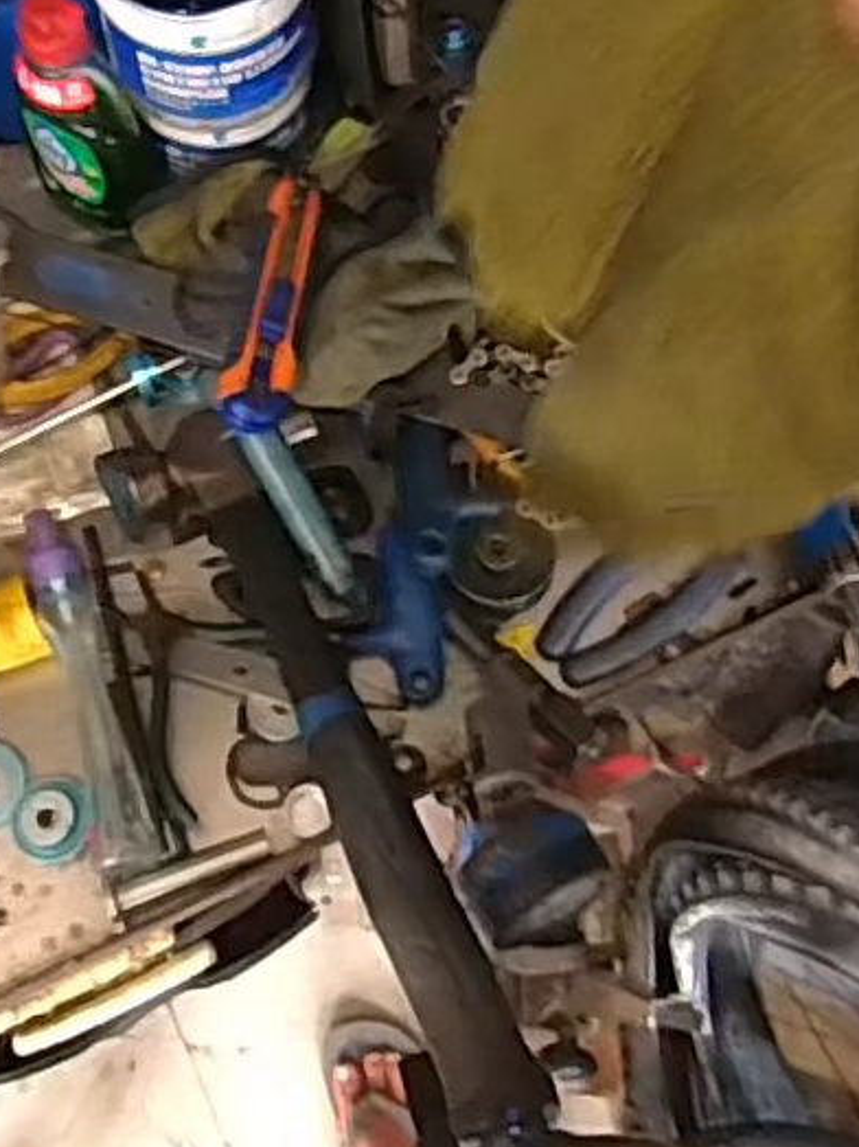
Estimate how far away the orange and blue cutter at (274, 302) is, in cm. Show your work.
Edge pixels: (304, 177), (236, 430)
True size across the view ≈ 12.5 cm
Apparent size = sqrt((304 - 236)^2 + (430 - 177)^2) = 262 px
Focal length ≈ 1240 px
Depth = focal length * true size / apparent size = 1240 * 12.5 / 262 = 59.2 cm
